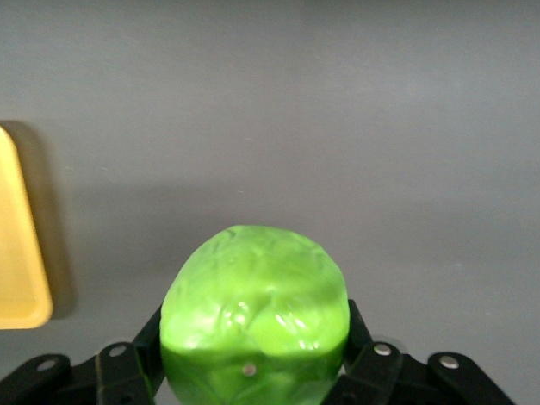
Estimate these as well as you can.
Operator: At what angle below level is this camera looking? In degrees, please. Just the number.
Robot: 75
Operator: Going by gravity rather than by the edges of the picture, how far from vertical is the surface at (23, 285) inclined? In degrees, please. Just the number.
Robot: 86
